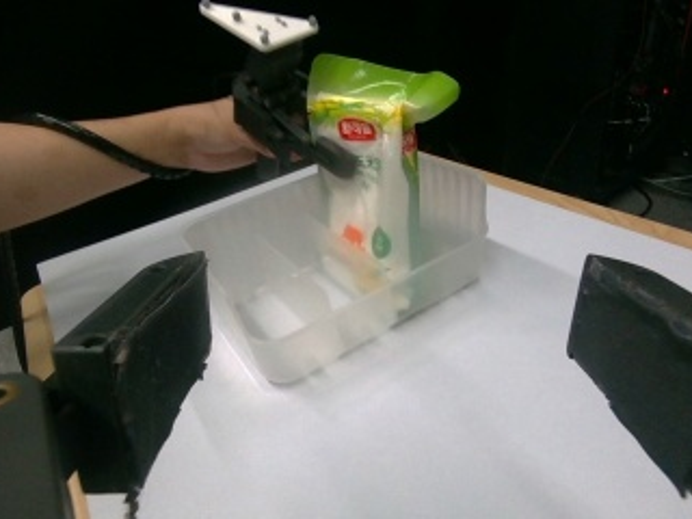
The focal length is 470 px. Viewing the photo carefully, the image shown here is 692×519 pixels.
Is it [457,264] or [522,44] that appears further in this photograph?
[522,44]

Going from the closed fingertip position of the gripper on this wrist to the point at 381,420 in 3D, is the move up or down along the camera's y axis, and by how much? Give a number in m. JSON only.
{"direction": "down", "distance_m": 0.099}

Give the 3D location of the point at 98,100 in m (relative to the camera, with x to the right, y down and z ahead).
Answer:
(-0.588, -0.378, 1.105)

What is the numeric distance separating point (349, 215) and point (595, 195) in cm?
152.7

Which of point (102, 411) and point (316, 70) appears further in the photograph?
point (316, 70)

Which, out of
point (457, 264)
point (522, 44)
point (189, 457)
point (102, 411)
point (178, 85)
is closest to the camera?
point (102, 411)

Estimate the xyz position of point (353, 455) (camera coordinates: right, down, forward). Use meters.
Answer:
(0.005, 0.121, 0.289)

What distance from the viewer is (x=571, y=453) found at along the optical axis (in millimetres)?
272

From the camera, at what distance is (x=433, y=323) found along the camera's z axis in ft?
1.250

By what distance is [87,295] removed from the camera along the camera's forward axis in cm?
49.3

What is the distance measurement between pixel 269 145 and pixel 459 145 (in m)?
1.465

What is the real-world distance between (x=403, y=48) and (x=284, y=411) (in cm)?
138.7

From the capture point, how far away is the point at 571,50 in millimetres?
1459

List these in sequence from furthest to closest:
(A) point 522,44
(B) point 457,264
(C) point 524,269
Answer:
(A) point 522,44, (C) point 524,269, (B) point 457,264

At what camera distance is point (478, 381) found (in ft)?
1.067

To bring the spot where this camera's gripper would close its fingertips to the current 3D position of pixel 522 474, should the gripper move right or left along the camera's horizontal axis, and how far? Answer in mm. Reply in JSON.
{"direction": "right", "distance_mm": 91}

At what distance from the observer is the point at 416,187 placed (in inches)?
14.09

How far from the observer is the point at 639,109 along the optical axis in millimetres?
1680

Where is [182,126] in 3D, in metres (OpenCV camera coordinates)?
(-0.149, -0.121, 0.426)

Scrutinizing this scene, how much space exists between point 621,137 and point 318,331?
1749mm

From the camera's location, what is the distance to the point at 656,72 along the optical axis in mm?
1718

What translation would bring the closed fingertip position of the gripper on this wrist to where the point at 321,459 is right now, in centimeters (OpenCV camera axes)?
(-2.3, 11.7, 17.7)

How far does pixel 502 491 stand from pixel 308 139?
0.943 ft

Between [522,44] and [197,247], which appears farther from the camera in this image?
[522,44]

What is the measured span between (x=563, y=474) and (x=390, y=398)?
112mm

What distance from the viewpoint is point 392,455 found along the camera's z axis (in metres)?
0.286

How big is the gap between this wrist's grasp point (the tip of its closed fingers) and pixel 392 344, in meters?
0.262
